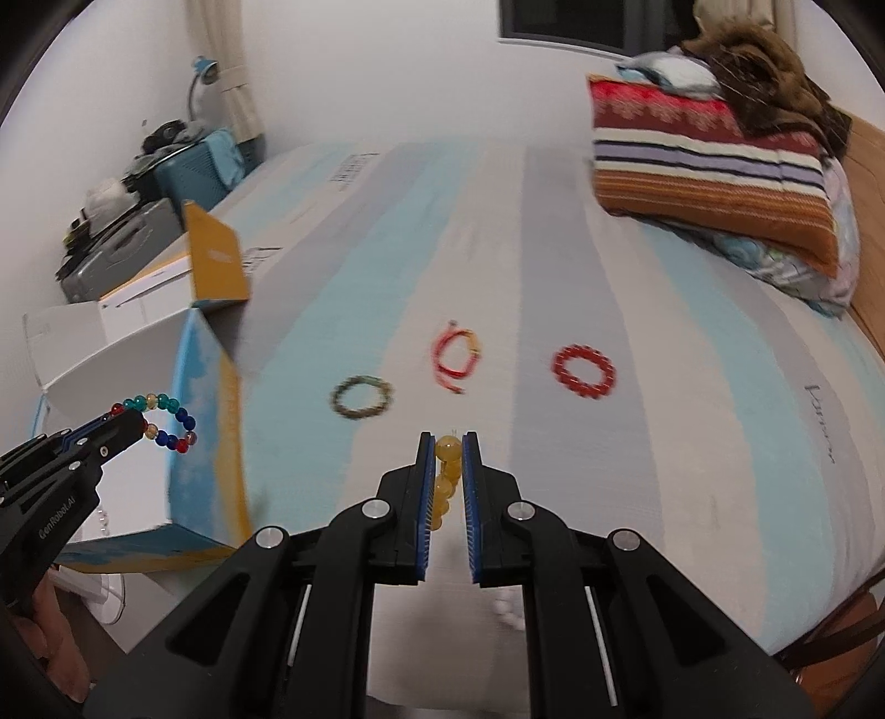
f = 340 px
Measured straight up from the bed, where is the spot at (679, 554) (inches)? Its height is 0.0 in.
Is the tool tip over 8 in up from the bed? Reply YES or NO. NO
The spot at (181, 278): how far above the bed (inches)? It's 2.6 in up.
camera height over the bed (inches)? The camera is at 11.0 in.
